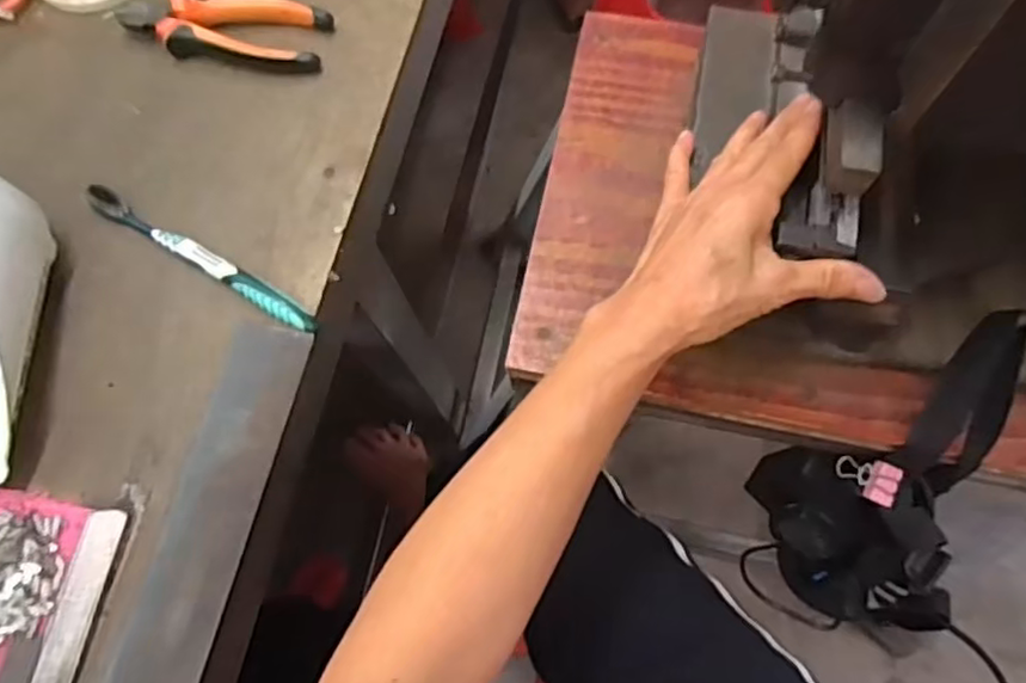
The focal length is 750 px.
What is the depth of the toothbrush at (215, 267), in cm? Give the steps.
Edge pixels: (86, 190), (316, 329)
True size across the view ≈ 17.2 cm
Size in pixels = √((316 - 86)² + (329 - 190)²) = 269 px
Distance from the camera = focal length × true size / size in pixels = 750 × 17.2 / 269 = 48.0 cm
